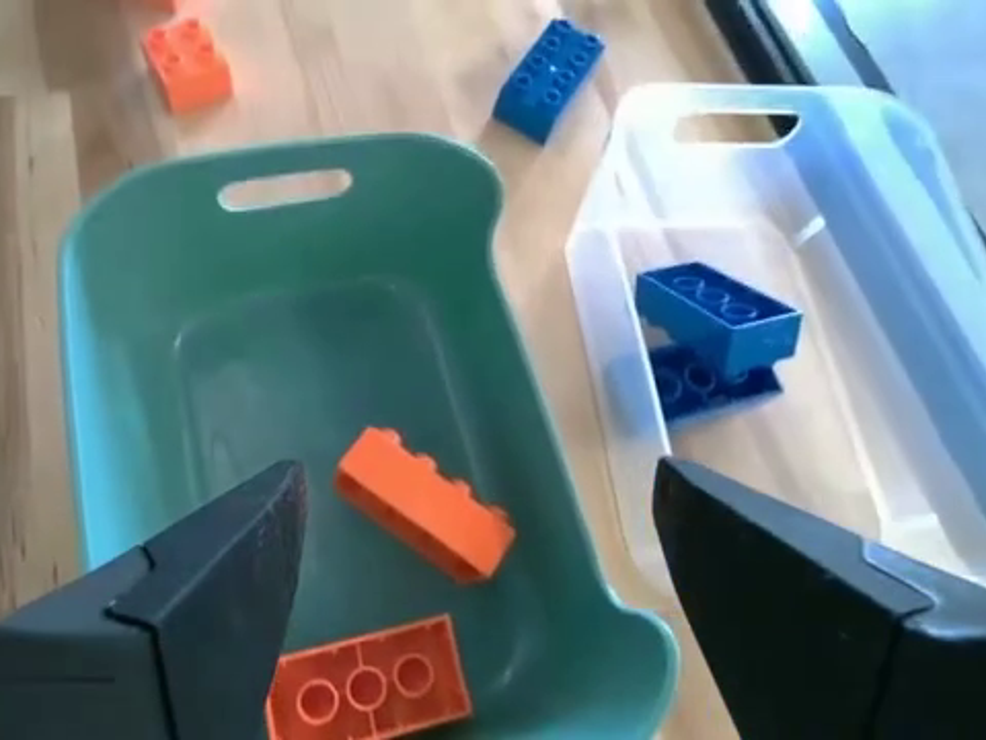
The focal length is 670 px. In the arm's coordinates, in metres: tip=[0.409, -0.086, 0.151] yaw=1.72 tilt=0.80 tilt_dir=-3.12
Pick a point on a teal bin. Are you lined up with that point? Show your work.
Teal bin: at (134, 309)
Spot straight below the gripper: (396, 594)
Offset right in the image ≈ -0.099 m
Offset up in the image ≈ 0.092 m
Image right, in the arm's axes = (cos(yaw), sin(yaw)) = (cos(1.72), sin(1.72)) = (-0.149, 0.989)
Image up, in the arm's axes = (-sin(yaw), cos(yaw)) = (-0.989, -0.149)
Move = offset right × image right + offset up × image up = -0.099 × (-0.149, 0.989) + 0.092 × (-0.989, -0.149) = (-0.076, -0.112) m
Goal = tip + move = (0.409, -0.086) + (-0.076, -0.112) = (0.333, -0.198) m
Length of the move = √((-0.076)² + (-0.112)²) = 0.135 m
Lined up (within 0.02 m)? 0.135 ≥ 0.02, so no
